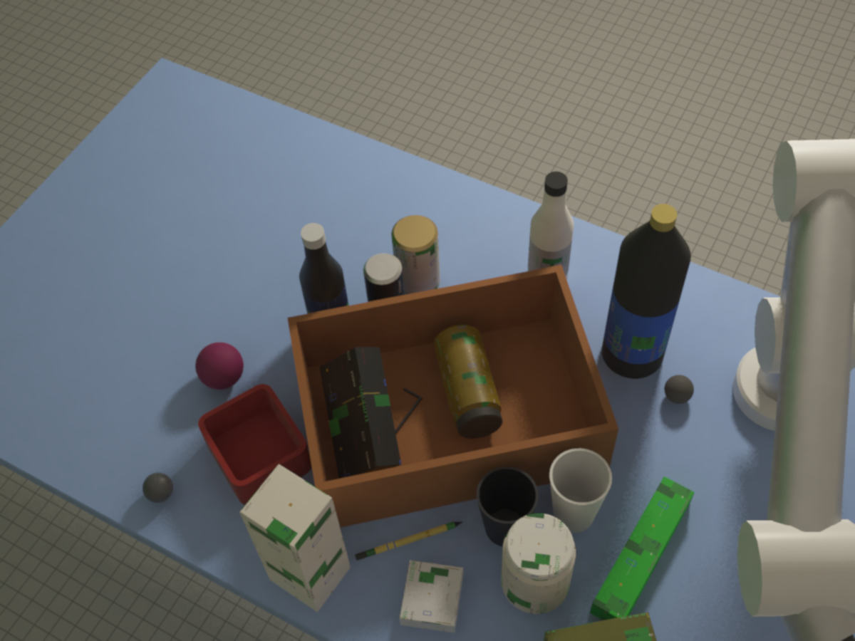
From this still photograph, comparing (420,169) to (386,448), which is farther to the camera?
(420,169)

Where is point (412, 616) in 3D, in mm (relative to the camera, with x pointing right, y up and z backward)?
(-18, -359, -1312)

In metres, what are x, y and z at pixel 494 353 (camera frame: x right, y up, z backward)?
(0.095, -0.047, -1.543)

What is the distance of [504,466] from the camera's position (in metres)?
1.335

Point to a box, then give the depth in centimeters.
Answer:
(297,537), 117.4 centimeters

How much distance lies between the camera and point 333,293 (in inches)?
57.38

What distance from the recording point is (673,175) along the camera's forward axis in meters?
2.685

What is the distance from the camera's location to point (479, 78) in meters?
2.897

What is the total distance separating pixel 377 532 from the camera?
4.600 feet

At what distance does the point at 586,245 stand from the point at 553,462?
442 mm

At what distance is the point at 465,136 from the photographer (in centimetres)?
278.3

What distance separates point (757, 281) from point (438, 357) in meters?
1.261

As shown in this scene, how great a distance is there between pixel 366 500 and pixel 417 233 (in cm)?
38.9

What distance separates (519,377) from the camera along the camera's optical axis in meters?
1.519

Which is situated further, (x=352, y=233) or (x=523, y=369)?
(x=352, y=233)

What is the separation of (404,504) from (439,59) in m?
1.821

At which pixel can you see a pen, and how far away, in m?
(407,540), 1.386 m

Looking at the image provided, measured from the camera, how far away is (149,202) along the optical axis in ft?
5.666

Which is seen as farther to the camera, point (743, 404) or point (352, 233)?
point (352, 233)
